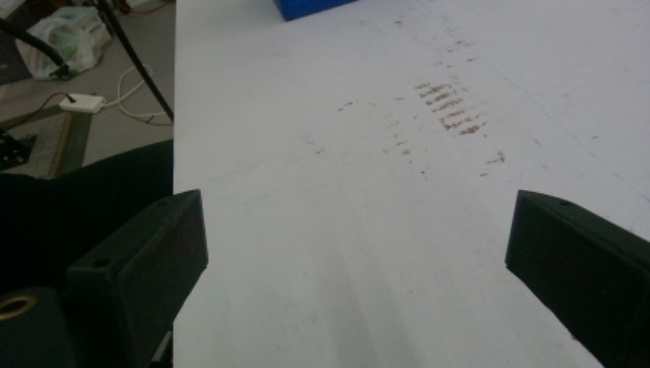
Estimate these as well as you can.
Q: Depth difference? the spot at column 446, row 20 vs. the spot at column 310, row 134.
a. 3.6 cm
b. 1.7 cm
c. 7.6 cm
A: c
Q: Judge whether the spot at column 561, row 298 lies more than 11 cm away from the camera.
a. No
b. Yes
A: a
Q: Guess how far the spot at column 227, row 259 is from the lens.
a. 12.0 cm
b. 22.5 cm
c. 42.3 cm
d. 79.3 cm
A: b
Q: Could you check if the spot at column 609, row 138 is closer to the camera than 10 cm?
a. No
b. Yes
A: a
